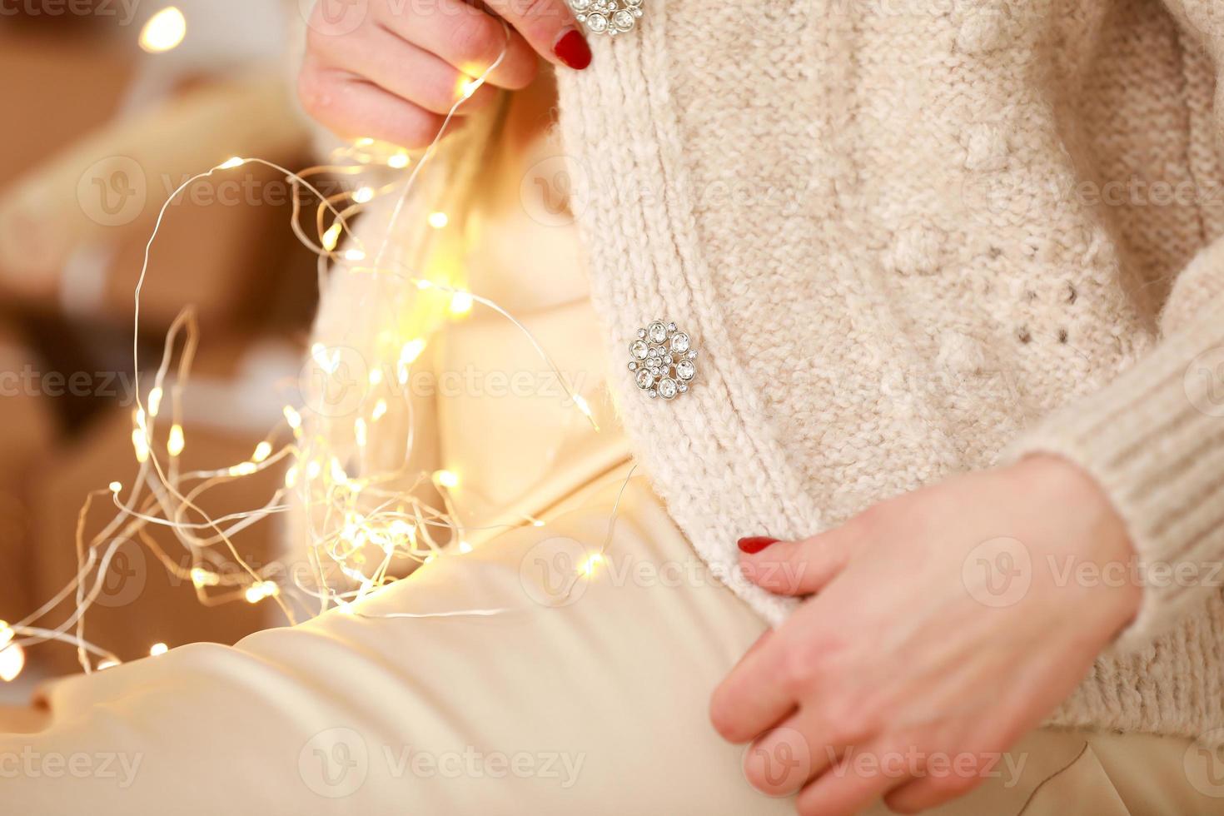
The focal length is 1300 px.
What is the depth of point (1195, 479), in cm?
38.5
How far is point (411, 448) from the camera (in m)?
0.584
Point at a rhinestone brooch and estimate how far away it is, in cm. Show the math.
Position in the image: (663, 360)
Edge pixels: (653, 320), (672, 399)
Span in the image = √((672 - 653)² + (399 - 320)²) = 81 px
Real span ≈ 2.8 cm
Depth = focal length × real span / span in the image = 1300 × 2.8 / 81 = 44.9 cm
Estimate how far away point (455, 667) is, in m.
0.423
